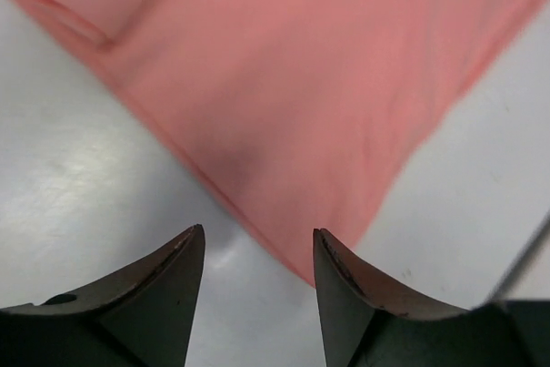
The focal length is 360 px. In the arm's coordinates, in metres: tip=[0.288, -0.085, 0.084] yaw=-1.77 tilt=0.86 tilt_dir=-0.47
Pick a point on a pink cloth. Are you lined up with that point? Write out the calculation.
Pink cloth: pixel (294, 85)
Going straight down, the gripper lands at: (225, 211)
Gap right in the image ≈ 0.044 m
Gap up in the image ≈ 0.082 m
Image right, in the arm's axes = (cos(yaw), sin(yaw)) = (cos(-1.77), sin(-1.77)) = (-0.198, -0.980)
Image up, in the arm's axes = (-sin(yaw), cos(yaw)) = (0.980, -0.198)
Move = gap right × image right + gap up × image up = 0.044 × (-0.198, -0.980) + 0.082 × (0.980, -0.198) = (0.072, -0.059) m
New position = tip + move = (0.288, -0.085) + (0.072, -0.059) = (0.360, -0.144) m
Distance to move = √(0.072² + (-0.059)²) = 0.093 m
Lined up (within 0.02 m)? 0.093 ≥ 0.02, so no
